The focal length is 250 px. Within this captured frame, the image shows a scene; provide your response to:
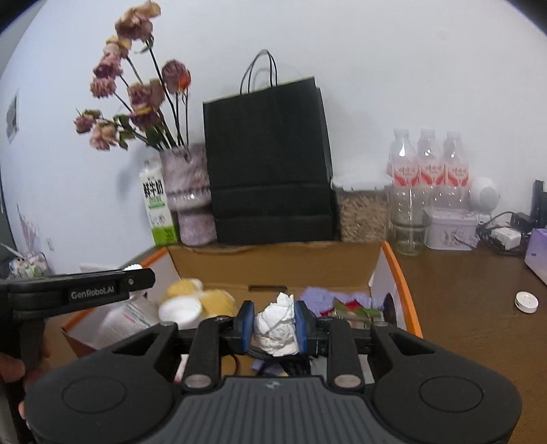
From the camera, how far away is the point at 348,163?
0.535 metres

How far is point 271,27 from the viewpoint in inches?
17.46

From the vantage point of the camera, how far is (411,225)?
414mm

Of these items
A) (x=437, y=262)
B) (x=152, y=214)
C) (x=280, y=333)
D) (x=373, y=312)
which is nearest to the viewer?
(x=280, y=333)

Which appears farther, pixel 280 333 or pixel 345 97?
pixel 345 97

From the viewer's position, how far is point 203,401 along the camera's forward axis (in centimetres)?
4.8

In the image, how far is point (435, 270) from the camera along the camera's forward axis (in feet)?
1.138

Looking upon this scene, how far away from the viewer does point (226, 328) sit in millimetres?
98

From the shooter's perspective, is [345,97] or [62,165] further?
[62,165]

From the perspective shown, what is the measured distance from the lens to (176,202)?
1.832ft

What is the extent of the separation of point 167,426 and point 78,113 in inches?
46.16

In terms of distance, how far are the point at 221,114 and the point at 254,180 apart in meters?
0.161

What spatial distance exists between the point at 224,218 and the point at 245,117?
223mm

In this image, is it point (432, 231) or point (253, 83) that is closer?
point (432, 231)

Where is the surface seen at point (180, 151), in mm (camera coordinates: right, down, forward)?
(-207, -211, 509)

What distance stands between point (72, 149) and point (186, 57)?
69.8cm

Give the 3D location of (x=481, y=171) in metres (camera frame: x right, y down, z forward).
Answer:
(0.486, -0.176, 0.428)

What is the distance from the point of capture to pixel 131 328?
0.229m

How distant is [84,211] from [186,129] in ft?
2.364

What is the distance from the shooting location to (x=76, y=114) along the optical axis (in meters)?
0.706

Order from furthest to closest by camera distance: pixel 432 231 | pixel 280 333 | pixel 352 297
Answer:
pixel 432 231, pixel 352 297, pixel 280 333

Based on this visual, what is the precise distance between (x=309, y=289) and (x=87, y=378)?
299mm

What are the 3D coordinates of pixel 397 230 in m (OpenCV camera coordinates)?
(0.228, -0.029, 0.432)
